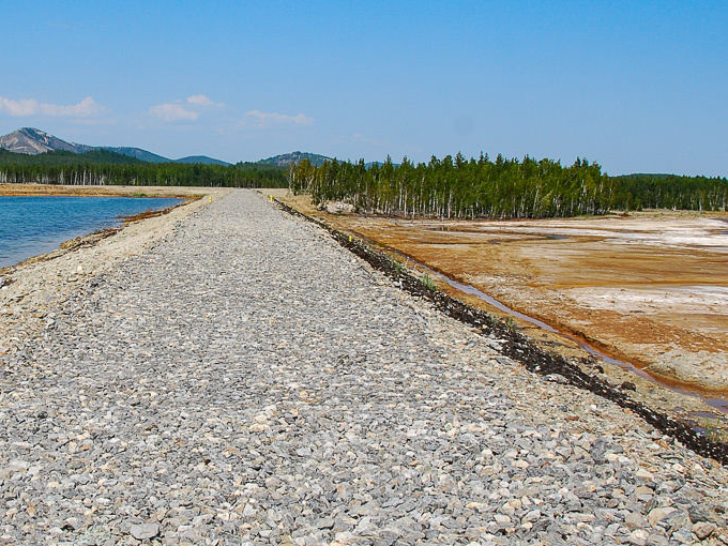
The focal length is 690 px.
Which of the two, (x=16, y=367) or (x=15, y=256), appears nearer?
(x=16, y=367)

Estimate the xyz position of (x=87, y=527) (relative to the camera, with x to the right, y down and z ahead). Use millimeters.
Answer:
(-3010, 2783, 7129)

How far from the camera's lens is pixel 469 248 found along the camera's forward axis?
5203 cm

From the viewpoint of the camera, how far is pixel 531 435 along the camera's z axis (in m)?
10.7

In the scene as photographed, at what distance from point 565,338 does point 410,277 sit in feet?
29.5

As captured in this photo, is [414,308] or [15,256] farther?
[15,256]

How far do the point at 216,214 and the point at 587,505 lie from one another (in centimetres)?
5948

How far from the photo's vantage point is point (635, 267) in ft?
144

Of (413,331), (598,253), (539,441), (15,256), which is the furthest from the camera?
(598,253)

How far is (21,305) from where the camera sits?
18554mm

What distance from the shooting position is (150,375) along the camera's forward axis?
40.7 feet

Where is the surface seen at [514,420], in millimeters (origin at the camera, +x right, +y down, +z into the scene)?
(2308, 2330, 11360)

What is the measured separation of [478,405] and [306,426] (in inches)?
125

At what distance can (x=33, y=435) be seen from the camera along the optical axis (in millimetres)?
9267

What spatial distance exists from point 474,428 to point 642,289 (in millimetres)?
24810

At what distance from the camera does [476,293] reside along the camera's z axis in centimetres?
3130

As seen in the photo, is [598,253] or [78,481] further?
[598,253]

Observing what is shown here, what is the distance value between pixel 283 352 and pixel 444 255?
33.1 meters

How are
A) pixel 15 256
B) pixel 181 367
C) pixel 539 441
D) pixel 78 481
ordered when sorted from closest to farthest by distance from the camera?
pixel 78 481
pixel 539 441
pixel 181 367
pixel 15 256

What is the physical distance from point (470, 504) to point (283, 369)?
18.8ft

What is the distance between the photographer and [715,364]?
62.0 ft

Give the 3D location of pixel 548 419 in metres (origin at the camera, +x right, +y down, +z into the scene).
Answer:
(2.92, 2.38, 11.77)

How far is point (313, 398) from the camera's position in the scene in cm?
1175
